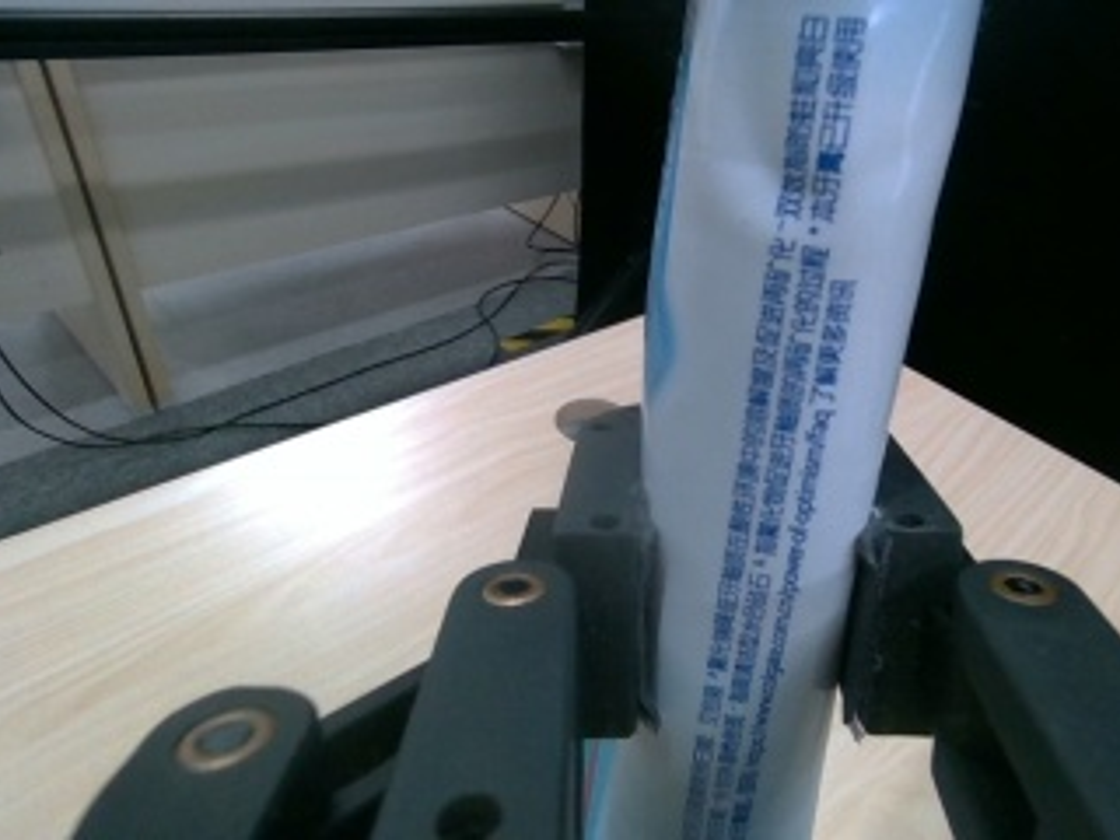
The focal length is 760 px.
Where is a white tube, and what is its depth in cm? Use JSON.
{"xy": [820, 82], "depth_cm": 6.3}
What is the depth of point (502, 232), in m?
2.38
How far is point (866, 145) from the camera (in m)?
0.07
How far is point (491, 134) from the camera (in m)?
1.74
